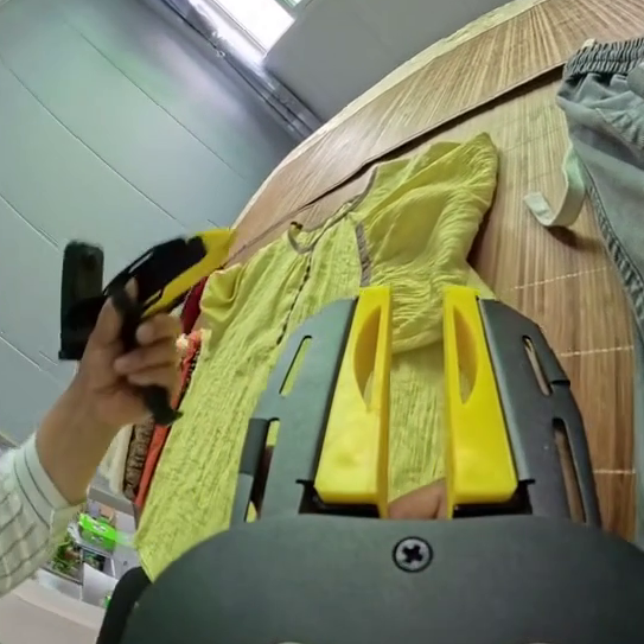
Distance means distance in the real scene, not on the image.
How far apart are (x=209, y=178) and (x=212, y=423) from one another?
6.841 feet

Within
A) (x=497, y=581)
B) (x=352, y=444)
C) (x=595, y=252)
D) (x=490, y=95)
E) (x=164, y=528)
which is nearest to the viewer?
(x=497, y=581)

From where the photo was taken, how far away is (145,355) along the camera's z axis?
0.249 metres

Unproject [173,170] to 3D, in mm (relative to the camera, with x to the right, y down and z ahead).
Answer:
(-1034, -955, 2013)

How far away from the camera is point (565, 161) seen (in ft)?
0.678

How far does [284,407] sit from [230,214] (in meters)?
2.373

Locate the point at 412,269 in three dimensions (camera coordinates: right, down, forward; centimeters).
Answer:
(8.4, -4.9, 30.1)

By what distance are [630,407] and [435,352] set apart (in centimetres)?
14.0

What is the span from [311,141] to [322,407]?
1619 mm

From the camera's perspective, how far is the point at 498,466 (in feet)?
0.189

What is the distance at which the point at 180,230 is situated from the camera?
80.49 inches

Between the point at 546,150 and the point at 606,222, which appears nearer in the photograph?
the point at 606,222

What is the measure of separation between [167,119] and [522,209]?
251.5cm

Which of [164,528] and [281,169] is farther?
[281,169]

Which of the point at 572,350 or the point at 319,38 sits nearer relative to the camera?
the point at 572,350

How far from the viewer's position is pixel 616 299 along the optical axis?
13.9 centimetres

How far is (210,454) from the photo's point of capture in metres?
0.460

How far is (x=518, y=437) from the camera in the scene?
0.061m

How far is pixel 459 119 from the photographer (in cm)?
42.1

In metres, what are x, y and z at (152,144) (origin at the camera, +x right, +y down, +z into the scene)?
(-1.196, -1.112, 1.928)

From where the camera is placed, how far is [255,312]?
23.22 inches

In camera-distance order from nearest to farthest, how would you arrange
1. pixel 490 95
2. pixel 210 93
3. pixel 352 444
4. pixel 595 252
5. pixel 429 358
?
pixel 352 444
pixel 595 252
pixel 429 358
pixel 490 95
pixel 210 93

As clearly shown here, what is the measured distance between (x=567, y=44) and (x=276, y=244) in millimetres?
662
